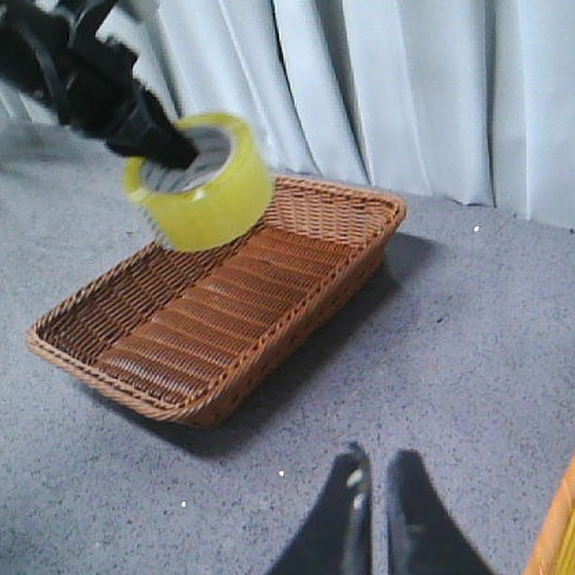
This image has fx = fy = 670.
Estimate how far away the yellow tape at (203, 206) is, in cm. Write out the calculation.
Physical size ≈ 10.0 cm
Edges: (150, 219), (255, 146)
Size in pixels = sqrt((255 - 150)^2 + (219 - 146)^2) = 128 px
Distance from the camera = focal length * physical size / size in pixels = 670 * 10.0 / 128 = 52.3 cm
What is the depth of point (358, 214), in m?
0.731
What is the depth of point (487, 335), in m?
0.624
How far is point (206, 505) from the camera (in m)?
0.531
